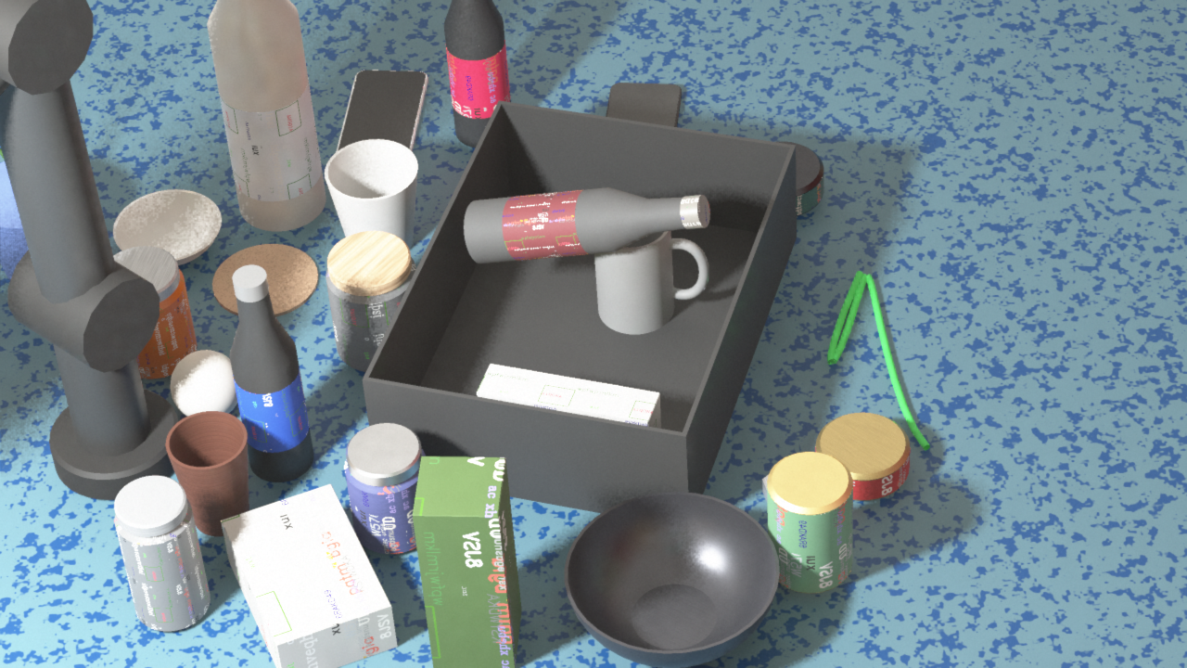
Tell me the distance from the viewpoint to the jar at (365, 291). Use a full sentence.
From where the picture was taken, the jar at (365, 291) is about 2.8 metres away.
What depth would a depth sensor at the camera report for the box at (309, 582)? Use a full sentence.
The box at (309, 582) has a depth from the camera of 2.7 metres.
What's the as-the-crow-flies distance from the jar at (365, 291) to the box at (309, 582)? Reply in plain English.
Straight-line distance, the jar at (365, 291) to the box at (309, 582): 0.3 metres.
